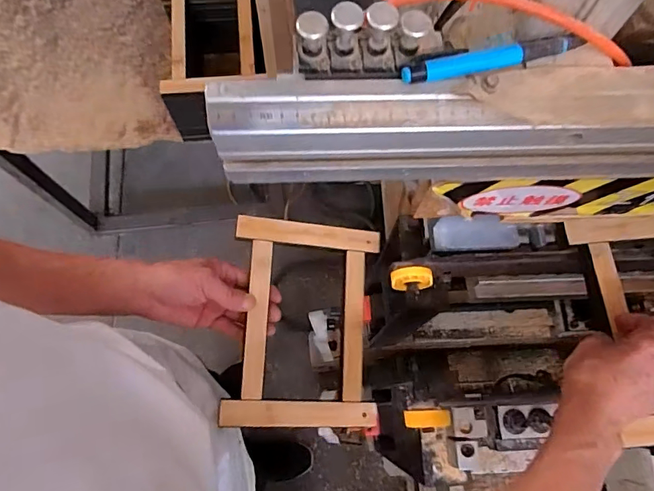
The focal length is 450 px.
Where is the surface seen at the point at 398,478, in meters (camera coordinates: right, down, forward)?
(0.220, 0.717, 1.378)

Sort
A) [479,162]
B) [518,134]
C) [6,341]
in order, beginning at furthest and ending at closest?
1. [479,162]
2. [518,134]
3. [6,341]

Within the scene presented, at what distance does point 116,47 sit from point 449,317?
3.164ft

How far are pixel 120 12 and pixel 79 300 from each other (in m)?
0.914

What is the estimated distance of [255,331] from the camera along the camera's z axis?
1.713 ft

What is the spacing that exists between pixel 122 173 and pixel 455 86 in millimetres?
1655

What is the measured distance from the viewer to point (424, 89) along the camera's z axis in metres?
0.296

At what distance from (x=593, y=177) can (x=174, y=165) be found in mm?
1470

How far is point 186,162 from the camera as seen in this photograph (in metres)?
1.599

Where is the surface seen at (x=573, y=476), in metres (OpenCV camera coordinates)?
(0.189, 0.177, 0.343)

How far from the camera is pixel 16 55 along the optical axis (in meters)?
1.035

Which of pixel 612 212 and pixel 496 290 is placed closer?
pixel 612 212

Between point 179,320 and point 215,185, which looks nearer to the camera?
point 179,320

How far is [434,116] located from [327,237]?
0.286 metres

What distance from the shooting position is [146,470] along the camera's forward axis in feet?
0.969

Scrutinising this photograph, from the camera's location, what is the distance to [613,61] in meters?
0.306

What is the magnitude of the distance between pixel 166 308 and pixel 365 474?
1158mm

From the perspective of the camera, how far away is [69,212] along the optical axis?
4.337ft

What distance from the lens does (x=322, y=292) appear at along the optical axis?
1571 millimetres

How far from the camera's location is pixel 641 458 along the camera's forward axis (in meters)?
1.191

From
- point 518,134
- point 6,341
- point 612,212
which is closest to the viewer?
point 6,341

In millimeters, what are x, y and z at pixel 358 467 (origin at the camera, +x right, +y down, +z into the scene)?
(101, 701, 1418)

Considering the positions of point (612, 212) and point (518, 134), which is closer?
point (518, 134)
